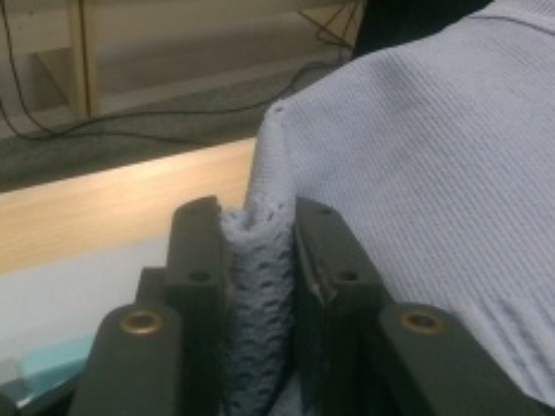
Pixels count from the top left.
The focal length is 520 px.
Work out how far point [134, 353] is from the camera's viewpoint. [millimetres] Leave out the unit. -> 63
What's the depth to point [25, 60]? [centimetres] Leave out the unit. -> 163.8
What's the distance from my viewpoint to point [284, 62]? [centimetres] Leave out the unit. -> 195.8
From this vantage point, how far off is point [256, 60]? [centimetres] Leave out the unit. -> 193.8
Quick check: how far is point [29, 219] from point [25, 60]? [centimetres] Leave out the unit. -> 152.7
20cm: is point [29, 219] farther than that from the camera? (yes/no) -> yes
